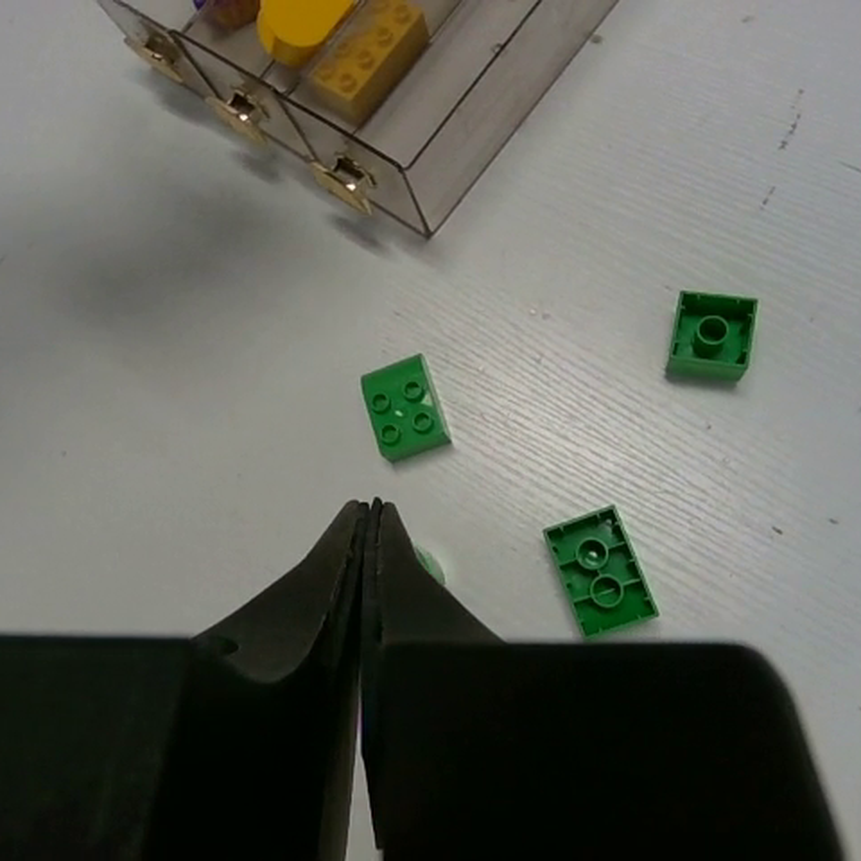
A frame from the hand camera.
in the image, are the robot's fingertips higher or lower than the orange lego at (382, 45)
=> lower
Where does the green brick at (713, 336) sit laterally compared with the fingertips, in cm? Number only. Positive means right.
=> 14.3
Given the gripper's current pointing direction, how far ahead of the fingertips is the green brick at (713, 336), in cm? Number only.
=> 14.9
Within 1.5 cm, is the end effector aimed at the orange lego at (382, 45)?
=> no
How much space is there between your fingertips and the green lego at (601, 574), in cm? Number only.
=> 16.6
